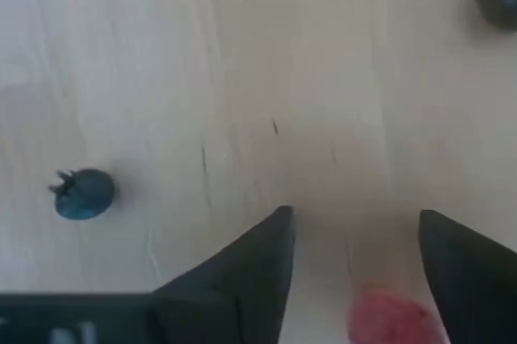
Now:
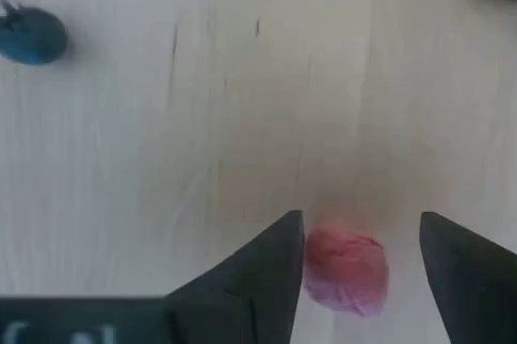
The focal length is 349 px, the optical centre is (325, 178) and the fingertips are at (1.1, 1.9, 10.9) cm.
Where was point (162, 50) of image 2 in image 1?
[195, 171]
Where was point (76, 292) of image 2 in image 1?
out of view
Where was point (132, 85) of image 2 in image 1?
[177, 211]
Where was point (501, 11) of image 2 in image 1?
[504, 43]
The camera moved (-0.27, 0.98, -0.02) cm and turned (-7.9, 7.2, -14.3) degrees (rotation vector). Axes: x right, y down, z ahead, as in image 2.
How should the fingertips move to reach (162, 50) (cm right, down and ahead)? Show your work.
Match in image 1: (195, 171)
Lens distortion: small
Corrected for the turn = (195, 171) rotated by (7.9, -7.2, 14.3) degrees = (152, 81)
Shift in y = 81 − 50 = 31 px
Pixels from centre = 81 − 178 = -97 px
Depth = (focal length × move down − pixels from centre × move ahead) ÷ shift = (349 × 0.98 − (-97) × (-0.02)) ÷ 31 = (342.02 − 1.94) ÷ 31 = 340.08 ÷ 31 = 11.0 cm
Right of the camera = (x − centre x) × depth ÷ focal length = (162 − 325) × 11.0 ÷ 349 = -5.1 cm
Down from the camera = (y − centre y) × depth ÷ focal length = (50 − 178) × 11.0 ÷ 349 = -4.0 cm
From the fingertips = (right, down, depth) − fingertips = (-5.1, -4.0, 11.0) − (1.1, 1.9, 10.9) = (-6.2, -5.9, 0.1) cm
Is that point where the fingertips would close? no
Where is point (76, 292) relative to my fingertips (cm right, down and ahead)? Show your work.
Match in image 1: out of view, so can't triangulate
Depth by eye ≈ 11.1 cm
Right of the camera ≈ -8.1 cm
Down from the camera ≈ 3.7 cm
From the fingertips = (right, down, depth) − fingertips = (-8.1, 3.7, 11.1) − (1.1, 1.9, 10.9) = (-9.2, 1.8, 0.2) cm
Is that point where the fingertips would close? no
